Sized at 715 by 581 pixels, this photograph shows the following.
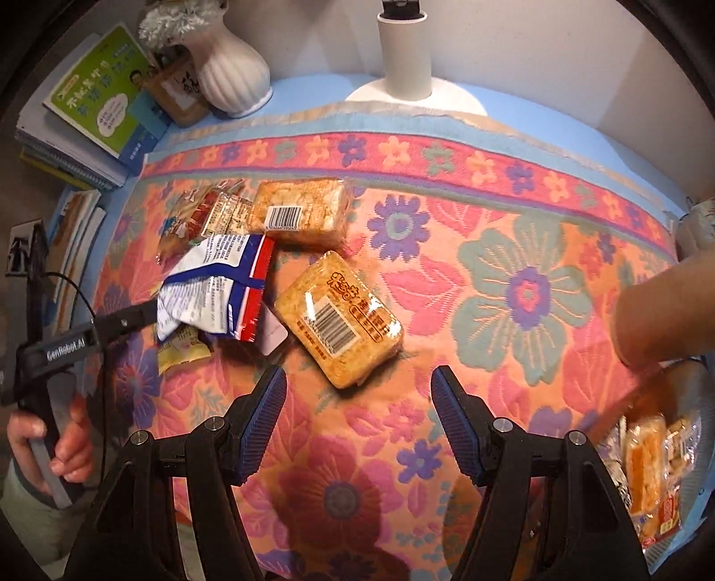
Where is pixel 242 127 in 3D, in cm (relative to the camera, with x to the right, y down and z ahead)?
(-14.6, -22.4, 28.8)

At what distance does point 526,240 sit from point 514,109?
0.19 m

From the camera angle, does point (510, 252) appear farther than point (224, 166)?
No

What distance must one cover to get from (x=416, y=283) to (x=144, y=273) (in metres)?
0.30

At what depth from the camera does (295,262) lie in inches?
8.65

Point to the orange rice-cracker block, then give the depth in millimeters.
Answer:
(340,317), 167 millimeters

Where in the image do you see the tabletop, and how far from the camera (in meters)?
(313,90), 0.287 meters

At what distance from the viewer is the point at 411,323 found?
19.2cm

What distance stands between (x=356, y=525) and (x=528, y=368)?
0.589 ft

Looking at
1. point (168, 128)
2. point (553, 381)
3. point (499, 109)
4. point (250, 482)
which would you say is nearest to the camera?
point (553, 381)

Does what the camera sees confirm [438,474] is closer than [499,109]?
Yes

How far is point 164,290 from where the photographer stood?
0.17 metres

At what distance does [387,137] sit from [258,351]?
210mm

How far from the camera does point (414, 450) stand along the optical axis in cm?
17.1

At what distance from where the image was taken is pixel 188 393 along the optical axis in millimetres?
213

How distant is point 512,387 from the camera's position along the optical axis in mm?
167

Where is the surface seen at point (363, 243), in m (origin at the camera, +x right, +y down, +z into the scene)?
(0.007, -0.043, 0.212)

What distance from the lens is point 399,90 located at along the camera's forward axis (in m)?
0.22

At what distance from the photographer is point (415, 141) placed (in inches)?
7.90
